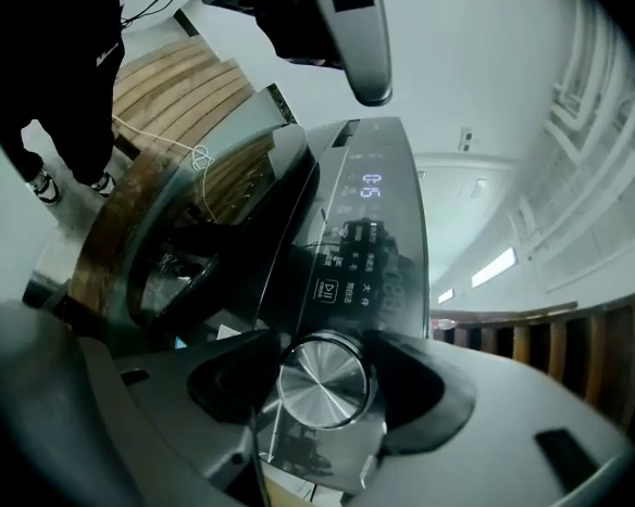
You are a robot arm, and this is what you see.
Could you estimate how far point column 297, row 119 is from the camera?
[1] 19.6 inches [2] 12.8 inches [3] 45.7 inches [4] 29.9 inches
[3] 45.7 inches
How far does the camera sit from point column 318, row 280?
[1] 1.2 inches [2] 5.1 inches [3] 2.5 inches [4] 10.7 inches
[2] 5.1 inches
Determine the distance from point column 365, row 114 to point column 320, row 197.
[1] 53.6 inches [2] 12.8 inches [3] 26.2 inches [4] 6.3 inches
[1] 53.6 inches
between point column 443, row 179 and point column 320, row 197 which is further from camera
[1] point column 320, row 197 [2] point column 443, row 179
[2] point column 443, row 179
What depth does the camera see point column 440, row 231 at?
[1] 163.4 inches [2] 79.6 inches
[2] 79.6 inches
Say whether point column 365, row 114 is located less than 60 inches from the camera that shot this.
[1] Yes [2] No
[1] Yes
